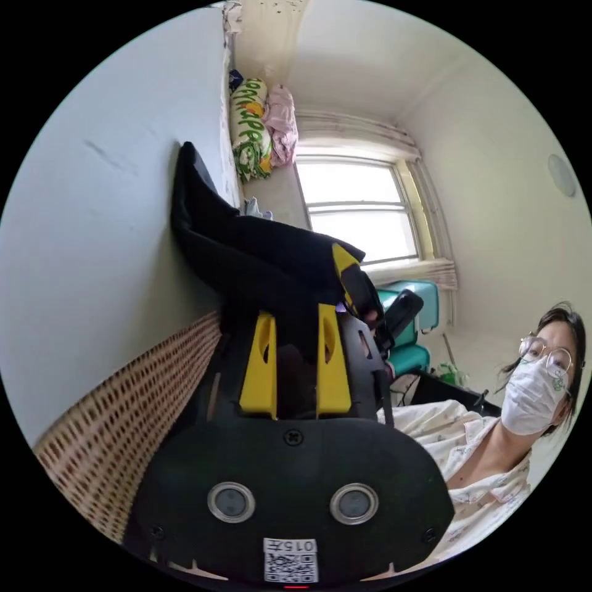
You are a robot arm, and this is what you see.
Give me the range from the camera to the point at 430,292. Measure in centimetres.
116.5 centimetres.
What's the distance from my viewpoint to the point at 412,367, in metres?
1.026 metres.
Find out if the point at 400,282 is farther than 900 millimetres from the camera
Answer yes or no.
Yes.
